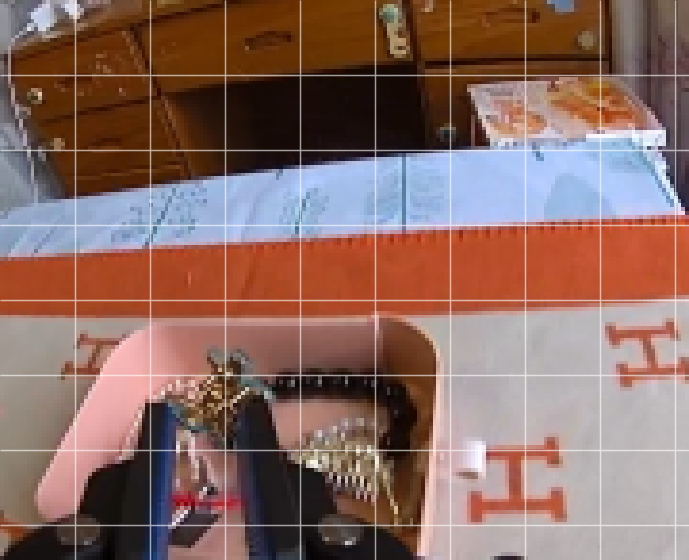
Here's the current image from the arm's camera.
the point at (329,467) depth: 25 cm
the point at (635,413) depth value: 26 cm
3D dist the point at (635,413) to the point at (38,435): 35 cm
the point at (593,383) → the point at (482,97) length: 56 cm
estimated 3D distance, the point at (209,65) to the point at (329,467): 90 cm
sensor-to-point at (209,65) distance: 97 cm
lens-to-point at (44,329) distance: 39 cm
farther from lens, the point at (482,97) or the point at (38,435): the point at (482,97)
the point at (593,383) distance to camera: 28 cm
